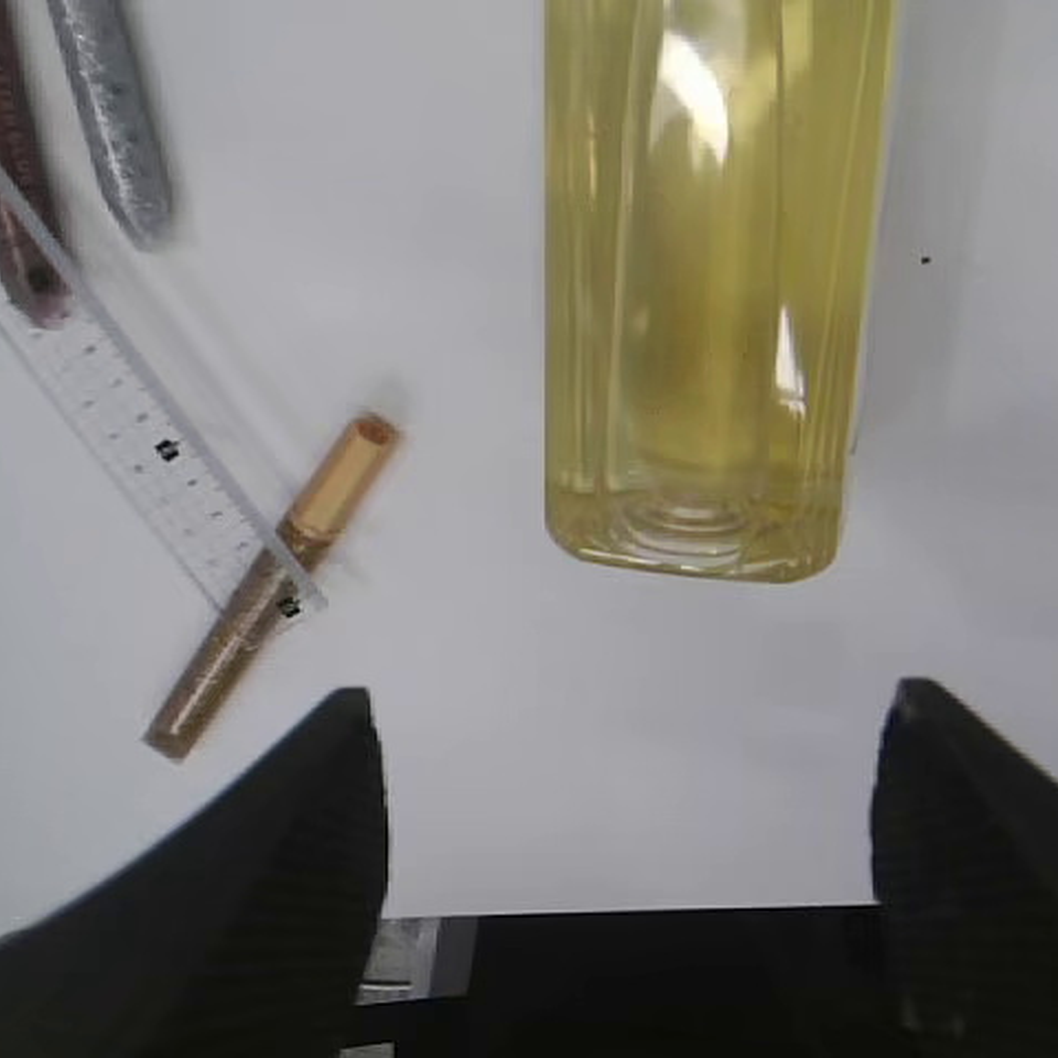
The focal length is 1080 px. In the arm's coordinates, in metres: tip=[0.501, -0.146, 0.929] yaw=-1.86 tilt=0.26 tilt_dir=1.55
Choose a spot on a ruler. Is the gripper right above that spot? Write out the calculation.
Ruler: at (100, 375)
Going straight down, the gripper lands at: (734, 402)
Error right in the picture ≈ -0.162 m
Error up in the picture ≈ -0.025 m (as if seen from straight overhead; perspective puts the point's pixel above the landing spot)
Picture right, in the arm's axes = (cos(yaw), sin(yaw)) = (cos(-1.86), sin(-1.86)) = (-0.285, -0.958)
Picture up, in the arm's axes = (-sin(yaw), cos(yaw)) = (0.958, -0.285)
Move = error right * picture right + error up * picture up = -0.162 * (-0.285, -0.958) + (-0.025) * (0.958, -0.285) = (0.022, 0.162) m
Target = tip + move = (0.501, -0.146) + (0.022, 0.162) = (0.523, 0.016) m
Distance to move = sqrt(0.022^2 + 0.162^2) = 0.163 m
Lined up (within 0.02 m)? 0.163 >= 0.02, so no
